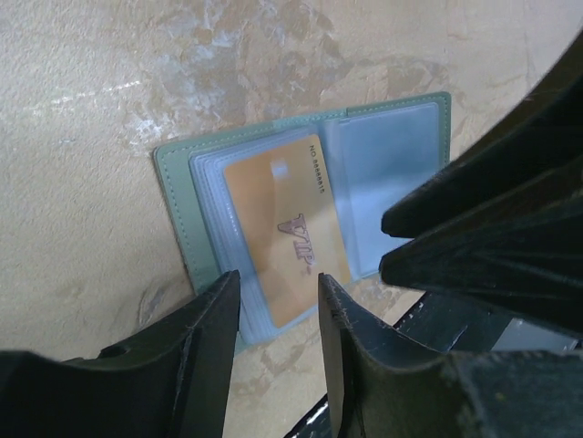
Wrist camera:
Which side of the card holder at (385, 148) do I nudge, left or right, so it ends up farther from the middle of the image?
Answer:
left
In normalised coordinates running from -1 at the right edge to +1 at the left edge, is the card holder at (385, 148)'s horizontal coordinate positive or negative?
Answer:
negative
